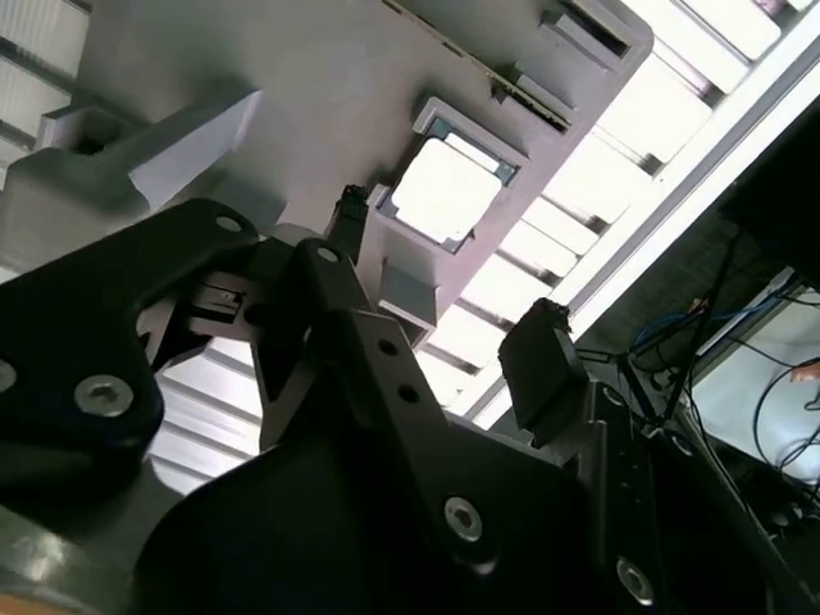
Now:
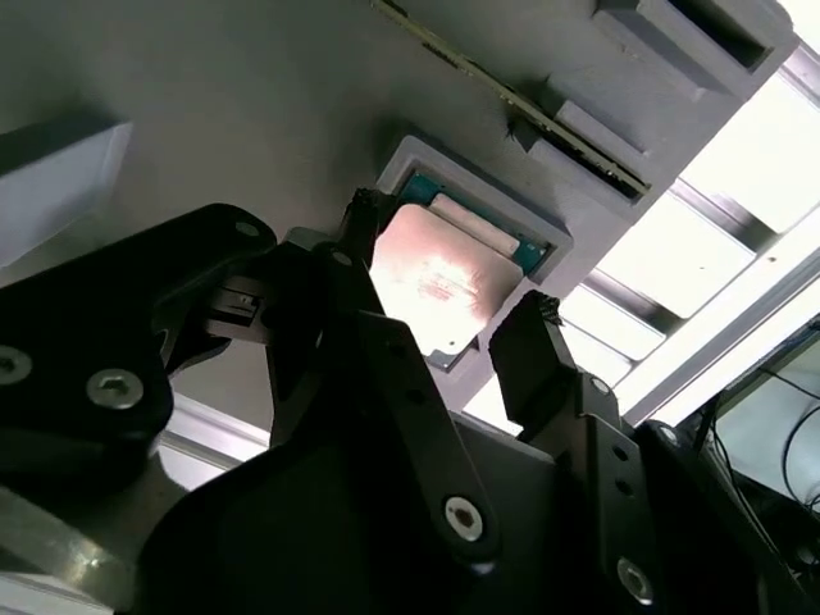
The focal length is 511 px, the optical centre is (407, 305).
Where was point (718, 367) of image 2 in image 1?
[635, 259]
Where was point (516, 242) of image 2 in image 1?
[497, 164]
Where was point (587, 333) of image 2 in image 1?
[546, 235]
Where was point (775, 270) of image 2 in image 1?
[664, 188]
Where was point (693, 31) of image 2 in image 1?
[589, 37]
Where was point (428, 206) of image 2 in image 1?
[444, 141]
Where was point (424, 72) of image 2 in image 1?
[442, 59]
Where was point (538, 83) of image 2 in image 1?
[509, 66]
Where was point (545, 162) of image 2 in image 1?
[511, 111]
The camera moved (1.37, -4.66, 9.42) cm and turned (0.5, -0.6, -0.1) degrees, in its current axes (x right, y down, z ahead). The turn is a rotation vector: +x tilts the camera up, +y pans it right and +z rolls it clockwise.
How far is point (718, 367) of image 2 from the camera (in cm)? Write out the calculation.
Match in image 1: (635, 259)
Lens distortion: small
Corrected for the turn = (635, 259) rotated by (-0.5, 0.6, 0.1) degrees = (641, 264)
Parallax in y = 264 - 367 = -103 px
Pixels from centre = 264 - 305 = -41 px
Depth = (focal length × move down - pixels from centre × move ahead) / parallax = (511 × (-4.66) - (-41) × 9.42) / (-103) = (-2381.26 - (-386.22)) / (-103) = -1995.04 / (-103) = 19.4 cm
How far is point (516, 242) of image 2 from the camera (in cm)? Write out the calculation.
Match in image 1: (497, 164)
Lens distortion: small
Corrected for the turn = (497, 164) rotated by (-0.5, 0.6, 0.1) degrees = (503, 169)
Parallax in y = 169 - 242 = -73 px
Pixels from centre = 169 - 305 = -136 px
Depth = (focal length × move down - pixels from centre × move ahead) / parallax = (511 × (-4.66) - (-136) × 9.42) / (-73) = (-2381.26 - (-1281.12)) / (-73) = -1100.14 / (-73) = 15.1 cm
